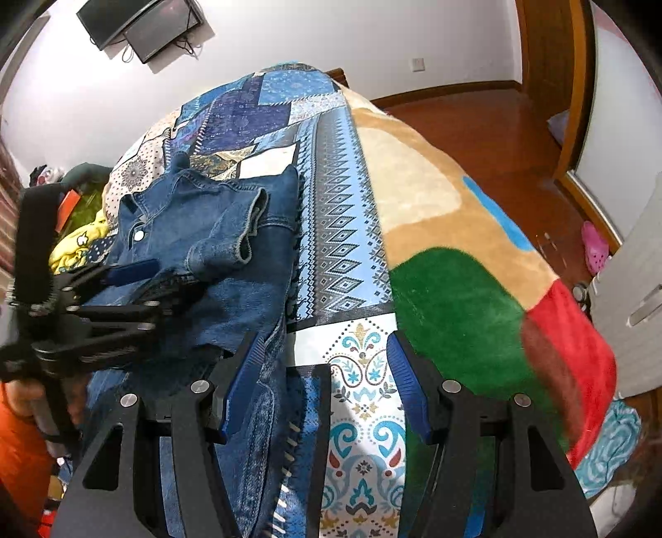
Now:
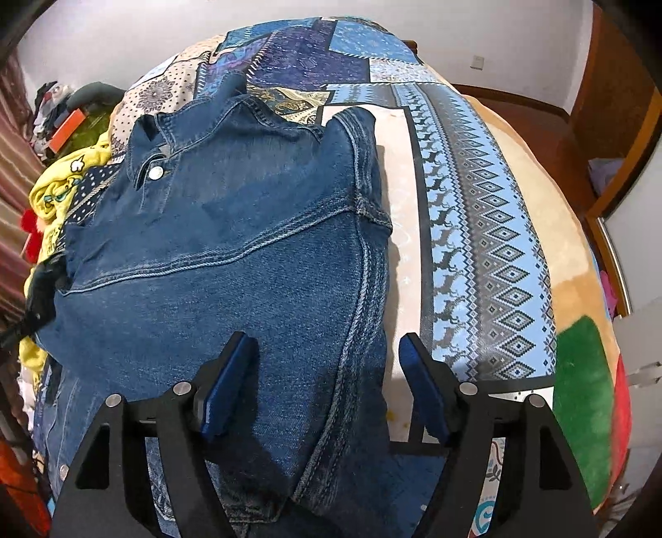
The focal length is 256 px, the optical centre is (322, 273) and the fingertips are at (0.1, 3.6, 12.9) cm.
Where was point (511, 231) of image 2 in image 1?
[346, 205]
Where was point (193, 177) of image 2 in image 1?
[161, 234]
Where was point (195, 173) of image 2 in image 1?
[162, 231]
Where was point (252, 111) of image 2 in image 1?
[190, 180]
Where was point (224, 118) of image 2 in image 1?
[173, 190]
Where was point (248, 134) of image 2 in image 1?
[190, 197]
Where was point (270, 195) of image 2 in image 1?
[203, 239]
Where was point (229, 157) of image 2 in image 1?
[181, 216]
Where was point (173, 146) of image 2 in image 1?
[147, 215]
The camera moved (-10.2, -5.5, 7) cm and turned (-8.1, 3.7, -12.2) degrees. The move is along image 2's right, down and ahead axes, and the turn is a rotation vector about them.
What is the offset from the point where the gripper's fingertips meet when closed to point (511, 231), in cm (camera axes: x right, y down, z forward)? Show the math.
In image 1: (346, 205)
Lens distortion: too large to triangulate
Depth ≈ 13.5 cm
Right of the camera ≈ 12.6 cm
Down from the camera ≈ -2.8 cm
From the fingertips = (right, down, depth) - fingertips = (12.6, -2.8, 13.5) - (0.1, 3.6, 12.9) = (12.5, -6.4, 0.6) cm
Would closing now pinch that exact spot? no
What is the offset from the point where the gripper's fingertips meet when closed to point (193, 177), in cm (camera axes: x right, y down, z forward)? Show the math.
In image 1: (161, 234)
Lens distortion: too large to triangulate
Depth ≈ 20.5 cm
Right of the camera ≈ -12.1 cm
Down from the camera ≈ -9.0 cm
From the fingertips = (right, down, depth) - fingertips = (-12.1, -9.0, 20.5) - (0.1, 3.6, 12.9) = (-12.2, -12.6, 7.6) cm
Would closing now pinch that exact spot? no
